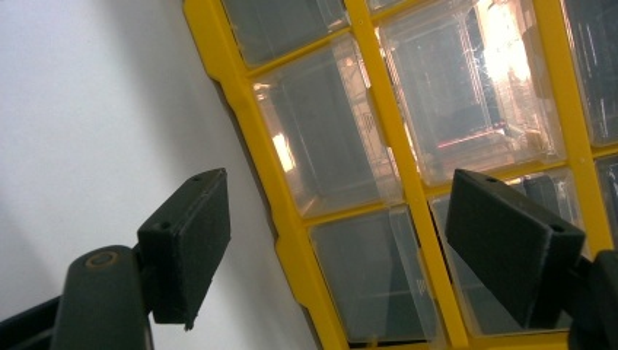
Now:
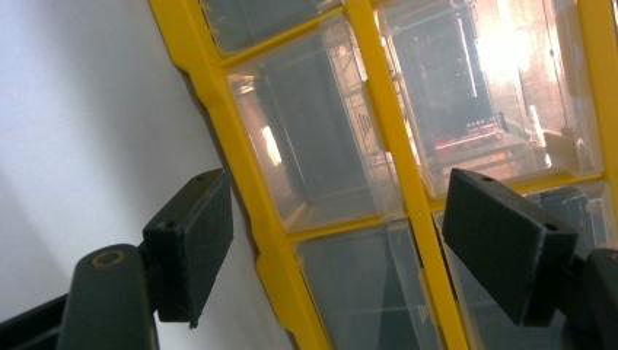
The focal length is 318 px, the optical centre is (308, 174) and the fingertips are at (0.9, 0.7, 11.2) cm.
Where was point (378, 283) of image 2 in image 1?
[382, 262]
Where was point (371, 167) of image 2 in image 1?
[376, 165]
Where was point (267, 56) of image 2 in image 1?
[285, 67]
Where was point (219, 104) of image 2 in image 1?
[245, 108]
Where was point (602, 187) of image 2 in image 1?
[566, 172]
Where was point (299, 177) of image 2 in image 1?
[311, 173]
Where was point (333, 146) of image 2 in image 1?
[342, 145]
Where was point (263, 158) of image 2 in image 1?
[282, 155]
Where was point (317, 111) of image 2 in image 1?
[328, 114]
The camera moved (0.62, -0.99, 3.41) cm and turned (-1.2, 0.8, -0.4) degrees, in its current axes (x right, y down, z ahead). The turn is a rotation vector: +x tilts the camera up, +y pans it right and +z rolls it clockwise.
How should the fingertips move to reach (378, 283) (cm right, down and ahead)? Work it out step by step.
Same point in image 1: (382, 262)
Lens distortion: small
Without the rotation = (382, 262) rotated by (1.2, -0.8, 0.4) degrees = (376, 255)
Parallax in y = 255 - 283 = -28 px
Pixels from centre = 255 - 174 = 81 px
Depth = (focal length · move down - pixels from centre · move ahead) / parallax = (318 · (-0.99) - 81 · 3.41) / (-28) = (-314.82 - 276.21) / (-28) = -591.03 / (-28) = 21.1 cm
Right of the camera = (x - centre x) · depth / focal length = (378 - 308) · 21.1 / 318 = 4.6 cm
Down from the camera = (y - centre y) · depth / focal length = (283 - 174) · 21.1 / 318 = 7.2 cm
From the fingertips = (right, down, depth) - fingertips = (4.6, 7.2, 21.1) - (0.9, 0.7, 11.2) = (3.7, 6.5, 9.9) cm
Between the fingers? no
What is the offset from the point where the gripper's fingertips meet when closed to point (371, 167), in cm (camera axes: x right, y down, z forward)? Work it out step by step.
Same point in image 1: (376, 165)
Lens distortion: small
Without the rotation = (376, 165) rotated by (1.2, -0.8, 0.4) degrees = (372, 159)
Parallax in y = 159 - 167 = -8 px, too small to triangulate
Depth ≈ 18.9 cm
Right of the camera = (x - centre x) · depth / focal length = (371 - 308) · 18.9 / 318 = 3.7 cm
Down from the camera = (y - centre y) · depth / focal length = (167 - 174) · 18.9 / 318 = -0.4 cm
From the fingertips = (right, down, depth) - fingertips = (3.7, -0.4, 18.9) - (0.9, 0.7, 11.2) = (2.8, -1.1, 7.7) cm
Between the fingers? no
